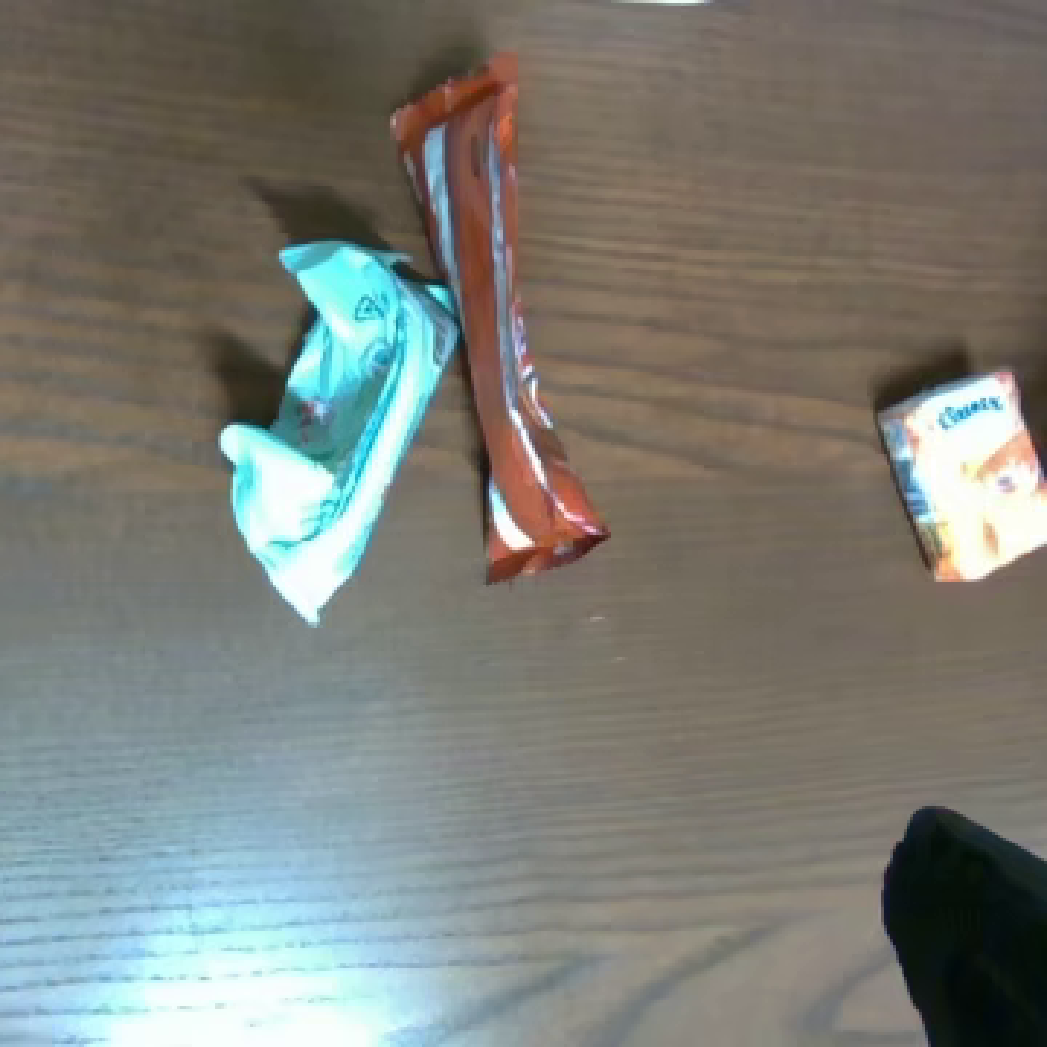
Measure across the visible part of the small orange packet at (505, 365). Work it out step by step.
Real size ≈ 17.2 cm
Opposite edges: (451, 81), (544, 567)
Apparent size = sqrt((544 - 451)^2 + (567 - 81)^2) = 495 px
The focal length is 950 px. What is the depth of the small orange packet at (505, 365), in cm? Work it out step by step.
Distance from the camera = focal length * real size / apparent size = 950 * 17.2 / 495 = 33.0 cm
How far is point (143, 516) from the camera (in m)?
0.316
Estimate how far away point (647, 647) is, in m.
0.365
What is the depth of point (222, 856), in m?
0.321
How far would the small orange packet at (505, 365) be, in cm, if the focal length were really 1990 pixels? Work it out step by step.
Distance from the camera = focal length * real size / apparent size = 1990 * 17.2 / 495 = 69.1 cm
